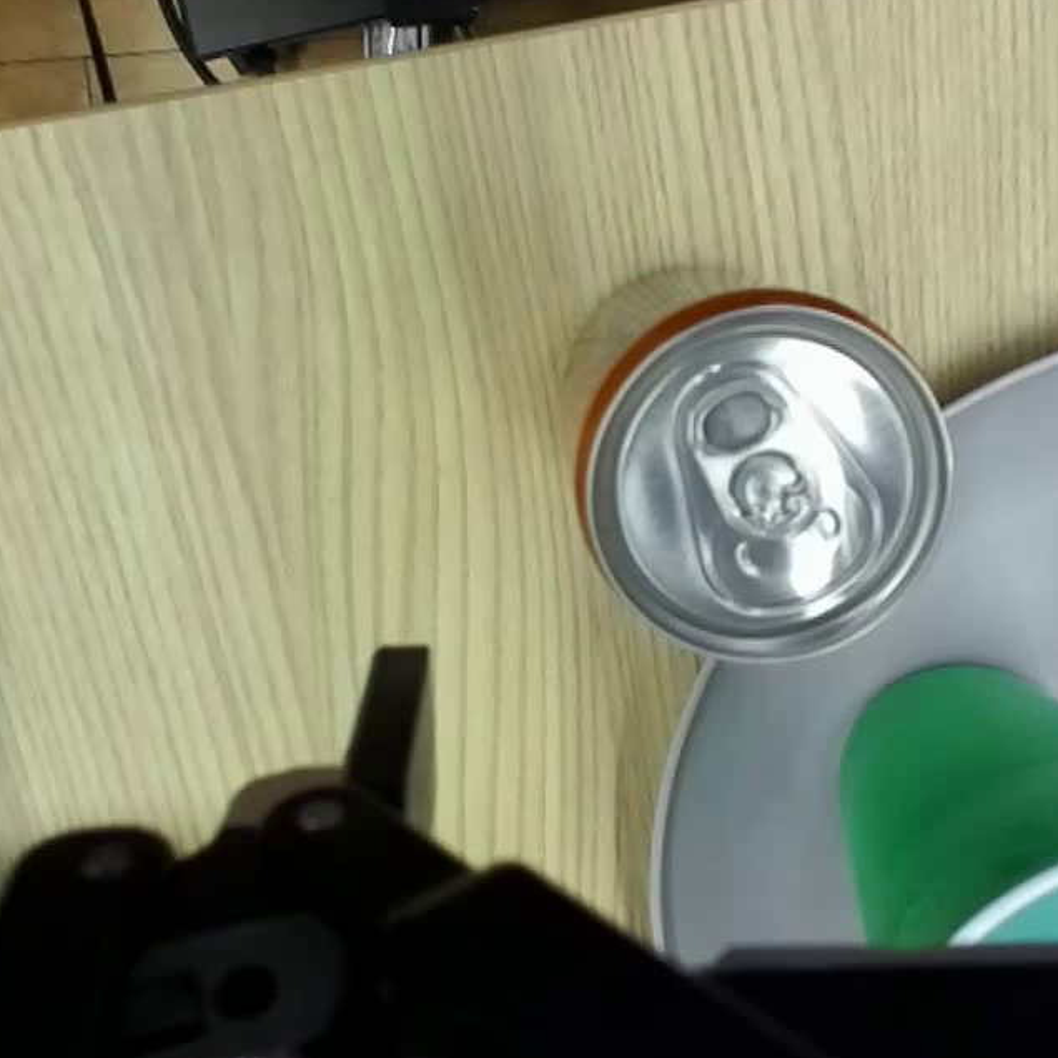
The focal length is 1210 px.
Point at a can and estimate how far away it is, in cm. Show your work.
Pixel: (761, 469)
Edges: (576, 464), (950, 464)
Size in the image = 950 - 576 = 374 px
True size ≈ 5.5 cm
Depth = focal length × true size / size in the image = 1210 × 5.5 / 374 = 17.8 cm
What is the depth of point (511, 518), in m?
0.287
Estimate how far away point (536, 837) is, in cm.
30.8
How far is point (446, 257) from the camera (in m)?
0.271
